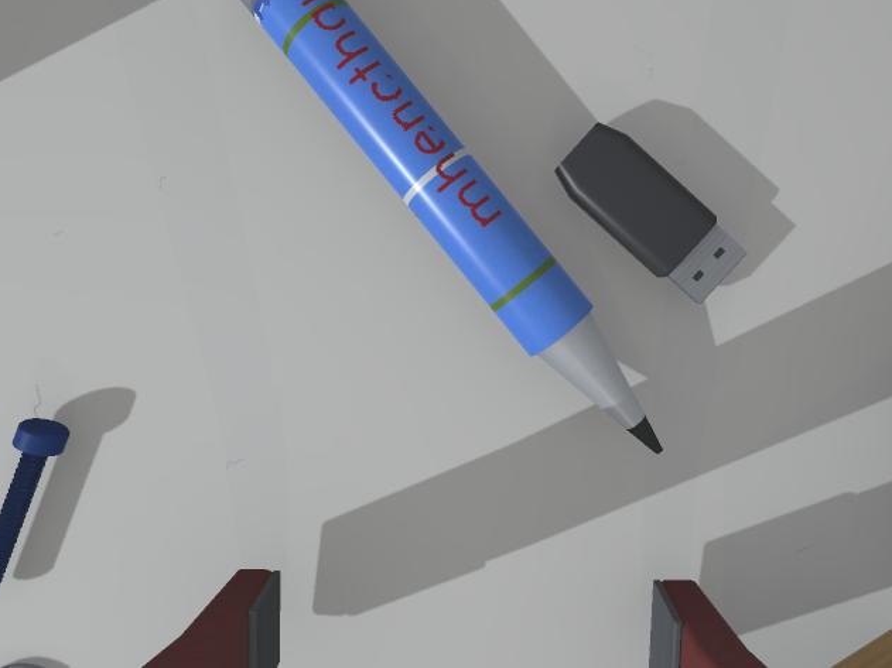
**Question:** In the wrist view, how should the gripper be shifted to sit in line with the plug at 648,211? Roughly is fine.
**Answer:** Translate 36 mm to the right and 83 mm up.

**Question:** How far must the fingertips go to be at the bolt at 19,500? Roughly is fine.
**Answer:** 95 mm from the fingertips.

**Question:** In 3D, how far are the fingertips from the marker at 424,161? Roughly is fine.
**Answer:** The gap is 93 mm.

